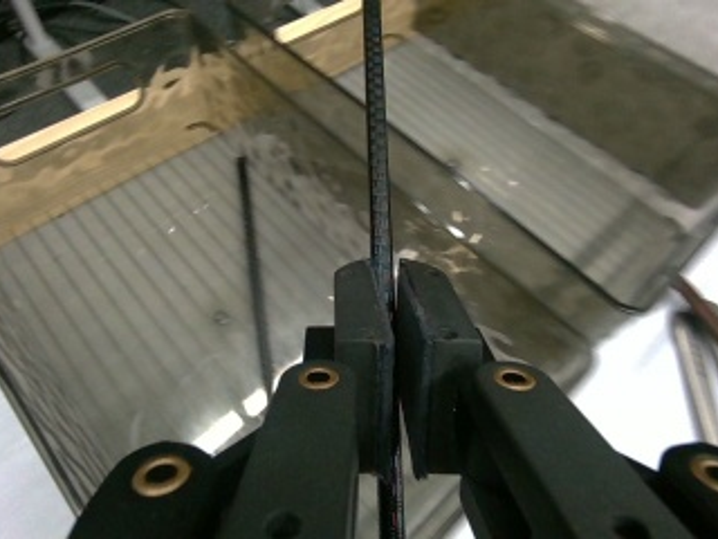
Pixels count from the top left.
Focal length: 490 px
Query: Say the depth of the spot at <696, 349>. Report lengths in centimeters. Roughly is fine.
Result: 26 centimeters.
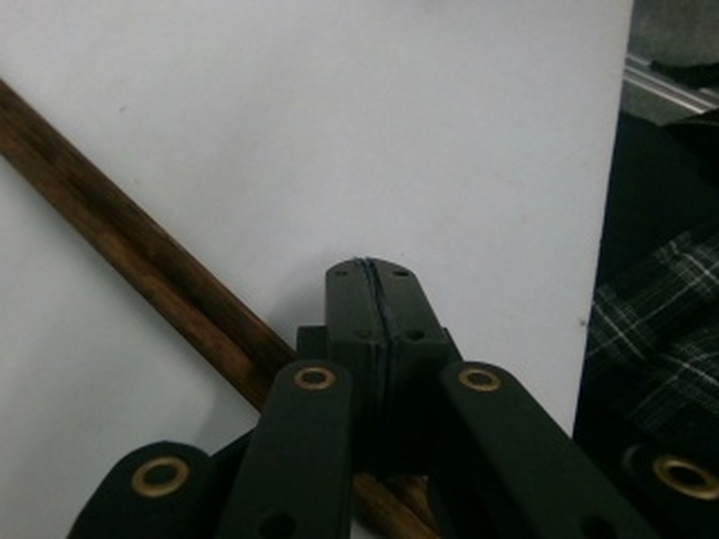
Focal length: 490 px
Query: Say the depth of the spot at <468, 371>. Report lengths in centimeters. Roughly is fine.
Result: 7 centimeters.
